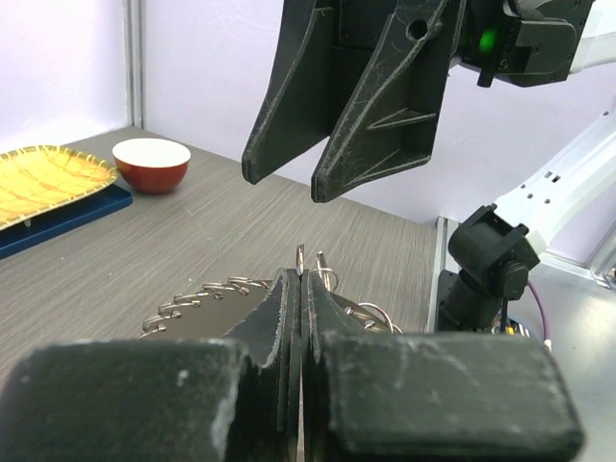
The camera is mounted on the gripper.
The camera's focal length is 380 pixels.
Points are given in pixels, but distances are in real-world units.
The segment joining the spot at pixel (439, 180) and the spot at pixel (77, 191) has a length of 61.2 centimeters.
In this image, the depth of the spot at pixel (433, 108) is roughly 18.0 centimeters.
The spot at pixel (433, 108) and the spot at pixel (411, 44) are 3.6 centimeters apart.
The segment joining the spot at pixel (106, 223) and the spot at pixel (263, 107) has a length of 44.2 centimeters.
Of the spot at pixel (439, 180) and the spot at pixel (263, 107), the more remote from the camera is the spot at pixel (439, 180).
